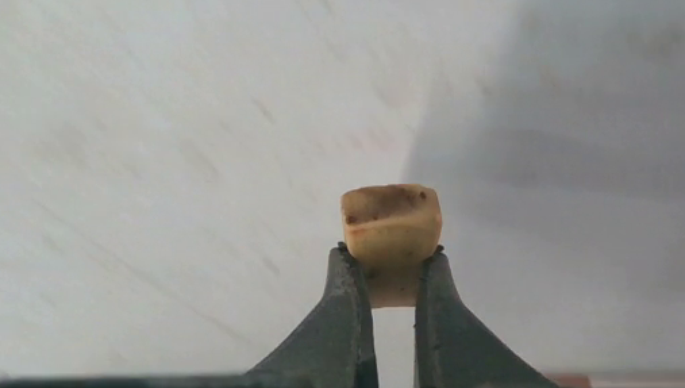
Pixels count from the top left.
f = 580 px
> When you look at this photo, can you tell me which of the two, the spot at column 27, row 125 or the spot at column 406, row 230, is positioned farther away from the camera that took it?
spot at column 27, row 125
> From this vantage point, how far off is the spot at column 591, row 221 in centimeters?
19.5
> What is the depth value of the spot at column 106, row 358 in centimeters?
22.9
